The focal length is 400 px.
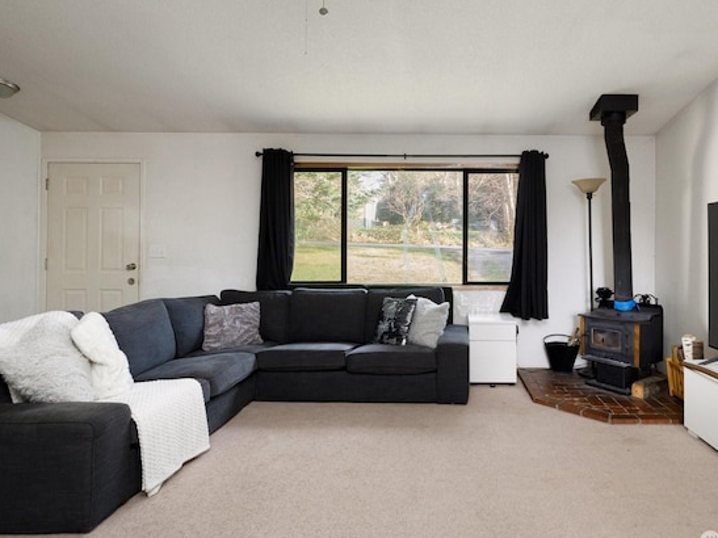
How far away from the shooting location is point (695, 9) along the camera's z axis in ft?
6.97

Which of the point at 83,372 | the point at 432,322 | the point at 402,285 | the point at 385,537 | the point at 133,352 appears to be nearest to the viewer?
the point at 385,537

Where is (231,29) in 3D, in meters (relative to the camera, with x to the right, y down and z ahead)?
(-0.76, -1.44, 2.51)

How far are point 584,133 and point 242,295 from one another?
382 cm

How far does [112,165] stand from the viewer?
14.7ft

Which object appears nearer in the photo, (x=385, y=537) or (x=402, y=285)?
(x=385, y=537)

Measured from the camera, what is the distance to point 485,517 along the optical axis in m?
1.71

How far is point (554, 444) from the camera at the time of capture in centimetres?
240

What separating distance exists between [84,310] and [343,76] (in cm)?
362

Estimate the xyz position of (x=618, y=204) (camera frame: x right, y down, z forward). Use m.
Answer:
(2.21, -0.55, 3.30)

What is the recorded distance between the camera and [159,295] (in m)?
4.47

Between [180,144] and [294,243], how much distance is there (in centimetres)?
161

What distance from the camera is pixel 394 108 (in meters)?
3.60

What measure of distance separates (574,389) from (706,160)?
6.87 feet

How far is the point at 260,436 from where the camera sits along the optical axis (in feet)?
8.67

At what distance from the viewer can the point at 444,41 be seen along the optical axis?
2529mm

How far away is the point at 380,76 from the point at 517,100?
47.6 inches

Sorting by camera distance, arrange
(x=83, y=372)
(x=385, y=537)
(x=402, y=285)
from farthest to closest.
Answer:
(x=402, y=285)
(x=83, y=372)
(x=385, y=537)

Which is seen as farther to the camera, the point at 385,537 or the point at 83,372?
the point at 83,372

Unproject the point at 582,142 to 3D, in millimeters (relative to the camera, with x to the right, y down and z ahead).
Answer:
(2324, -1315, 4081)

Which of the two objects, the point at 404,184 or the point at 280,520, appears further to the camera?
the point at 404,184

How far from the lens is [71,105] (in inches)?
148

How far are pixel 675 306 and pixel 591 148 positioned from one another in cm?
175
